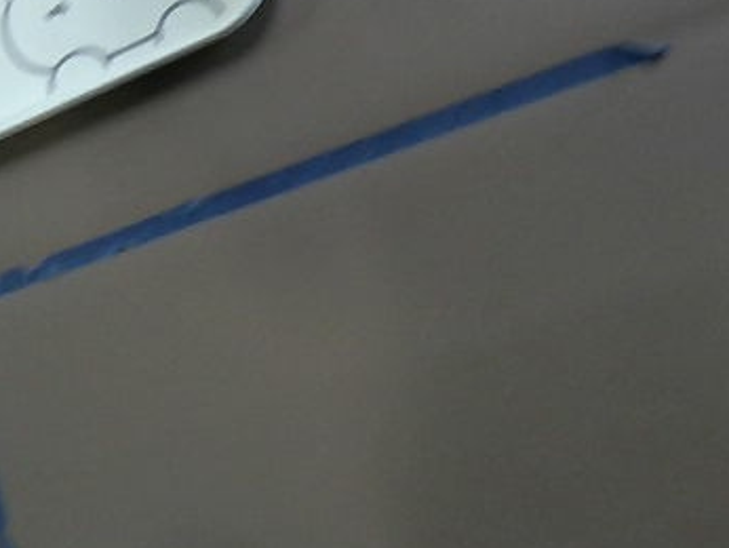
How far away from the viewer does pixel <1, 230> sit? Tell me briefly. In camera coordinates, pixel <1, 230> has a depth of 16.4 in.
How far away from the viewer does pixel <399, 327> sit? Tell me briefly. In camera coordinates, pixel <399, 327> has a depth of 14.5 in.
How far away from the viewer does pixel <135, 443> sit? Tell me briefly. In camera coordinates, pixel <135, 443> has a depth of 15.8 in.
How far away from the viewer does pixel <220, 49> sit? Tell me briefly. In camera coordinates, pixel <220, 49> has a depth of 15.2 in.
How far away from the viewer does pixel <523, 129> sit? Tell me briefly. In camera coordinates, pixel <523, 129> has a depth of 13.9 in.
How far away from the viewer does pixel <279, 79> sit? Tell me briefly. In camera coordinates, pixel <279, 79> has a depth of 14.9 in.
